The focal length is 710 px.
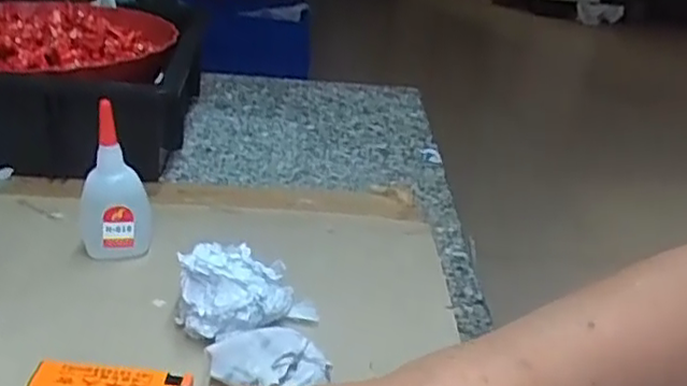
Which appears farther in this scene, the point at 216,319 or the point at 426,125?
the point at 426,125

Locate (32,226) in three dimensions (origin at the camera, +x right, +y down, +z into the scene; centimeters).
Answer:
(-23.5, 2.5, 53.4)

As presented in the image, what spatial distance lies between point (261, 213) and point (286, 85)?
0.397m

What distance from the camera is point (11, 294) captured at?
0.463 metres

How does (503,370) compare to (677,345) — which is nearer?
(503,370)

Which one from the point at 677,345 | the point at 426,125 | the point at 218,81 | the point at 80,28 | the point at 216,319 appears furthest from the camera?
the point at 218,81

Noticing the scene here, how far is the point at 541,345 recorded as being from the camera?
0.288 metres

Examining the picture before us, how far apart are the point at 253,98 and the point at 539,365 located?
645mm

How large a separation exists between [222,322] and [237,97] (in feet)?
1.679

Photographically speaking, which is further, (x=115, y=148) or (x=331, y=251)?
(x=331, y=251)

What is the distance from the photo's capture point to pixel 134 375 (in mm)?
369

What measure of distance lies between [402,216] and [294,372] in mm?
235

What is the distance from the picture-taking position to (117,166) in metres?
0.474

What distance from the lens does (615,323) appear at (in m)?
0.311

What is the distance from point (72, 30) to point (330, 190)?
312 millimetres

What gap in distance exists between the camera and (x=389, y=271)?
0.540 meters

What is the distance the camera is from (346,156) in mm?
721

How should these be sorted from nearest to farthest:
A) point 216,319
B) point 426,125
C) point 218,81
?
point 216,319 < point 426,125 < point 218,81

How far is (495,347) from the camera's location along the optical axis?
285 mm

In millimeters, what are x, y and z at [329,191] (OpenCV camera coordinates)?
(-13, -1, 636)

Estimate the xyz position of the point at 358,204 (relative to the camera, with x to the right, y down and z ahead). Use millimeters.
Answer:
(13, 10, 603)

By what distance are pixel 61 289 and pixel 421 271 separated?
255mm

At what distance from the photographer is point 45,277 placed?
1.571 feet
